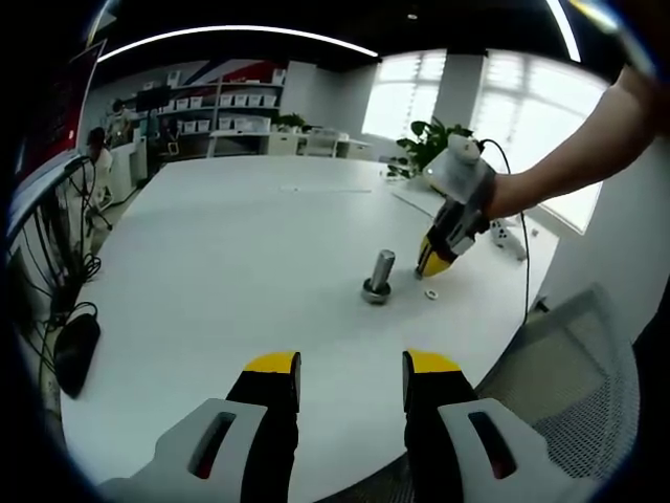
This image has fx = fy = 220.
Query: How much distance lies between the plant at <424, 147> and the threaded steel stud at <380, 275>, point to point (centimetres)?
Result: roughly 88.5 cm
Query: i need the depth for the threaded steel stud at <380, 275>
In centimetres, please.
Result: roughly 25.9 cm
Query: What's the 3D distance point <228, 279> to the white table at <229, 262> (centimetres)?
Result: roughly 3.7 cm
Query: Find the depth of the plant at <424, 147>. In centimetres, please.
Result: roughly 89.9 cm
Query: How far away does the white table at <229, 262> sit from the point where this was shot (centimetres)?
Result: roughly 28.4 cm
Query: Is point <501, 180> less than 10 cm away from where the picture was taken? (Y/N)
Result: N
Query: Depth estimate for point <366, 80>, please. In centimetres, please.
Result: roughly 385.1 cm
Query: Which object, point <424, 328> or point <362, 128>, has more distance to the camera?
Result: point <362, 128>
